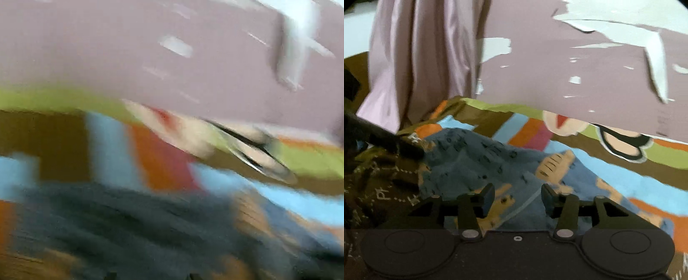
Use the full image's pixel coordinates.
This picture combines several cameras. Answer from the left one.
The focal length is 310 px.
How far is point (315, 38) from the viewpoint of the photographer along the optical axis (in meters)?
0.589

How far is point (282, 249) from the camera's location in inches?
12.08

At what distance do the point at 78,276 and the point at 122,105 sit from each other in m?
0.287

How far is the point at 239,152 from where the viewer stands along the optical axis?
475 millimetres

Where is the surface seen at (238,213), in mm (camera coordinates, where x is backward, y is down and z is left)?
(-323, 77, -73)

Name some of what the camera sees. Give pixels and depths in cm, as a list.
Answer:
- mauve wall (109, 20): 41.4 cm
- pants (150, 233): 23.8 cm

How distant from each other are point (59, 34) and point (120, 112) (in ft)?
0.462

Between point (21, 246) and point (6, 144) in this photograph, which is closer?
point (21, 246)

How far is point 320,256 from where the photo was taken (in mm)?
322

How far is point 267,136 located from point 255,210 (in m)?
0.264

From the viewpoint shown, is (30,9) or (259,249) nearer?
(259,249)

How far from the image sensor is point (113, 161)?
1.073ft

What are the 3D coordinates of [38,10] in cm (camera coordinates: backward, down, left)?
(-36.1, -18.1, 17.1)

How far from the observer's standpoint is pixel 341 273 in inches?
12.17

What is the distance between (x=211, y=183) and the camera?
367mm

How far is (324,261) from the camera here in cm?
31.5

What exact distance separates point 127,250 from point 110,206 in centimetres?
3.8

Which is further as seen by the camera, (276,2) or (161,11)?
(276,2)
